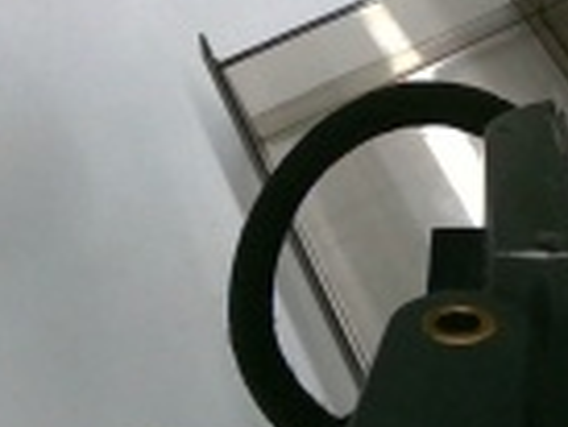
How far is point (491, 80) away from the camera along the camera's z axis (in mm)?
179

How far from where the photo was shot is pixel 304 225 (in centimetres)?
17.5

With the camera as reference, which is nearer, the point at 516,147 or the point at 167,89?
the point at 516,147

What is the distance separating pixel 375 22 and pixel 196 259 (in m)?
0.055

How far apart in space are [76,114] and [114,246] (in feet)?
0.105

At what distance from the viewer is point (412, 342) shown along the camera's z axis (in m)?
0.068

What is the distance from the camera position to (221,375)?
16.5cm

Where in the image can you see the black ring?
(308, 246)

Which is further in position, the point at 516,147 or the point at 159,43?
the point at 159,43

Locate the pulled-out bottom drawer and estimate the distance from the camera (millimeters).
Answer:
(342, 68), 177 millimeters

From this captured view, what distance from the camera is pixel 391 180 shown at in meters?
0.175

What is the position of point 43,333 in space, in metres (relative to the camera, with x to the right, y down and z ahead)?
(-0.040, 0.020, 0.175)

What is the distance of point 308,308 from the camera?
0.167 meters

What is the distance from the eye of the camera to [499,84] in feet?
0.586

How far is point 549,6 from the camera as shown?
17.0cm

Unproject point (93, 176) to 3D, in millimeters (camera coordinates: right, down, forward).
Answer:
(-35, -8, 187)

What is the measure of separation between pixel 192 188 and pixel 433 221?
47mm

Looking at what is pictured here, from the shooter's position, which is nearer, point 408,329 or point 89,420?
point 408,329

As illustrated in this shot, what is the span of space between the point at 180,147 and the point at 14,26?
1.96 inches
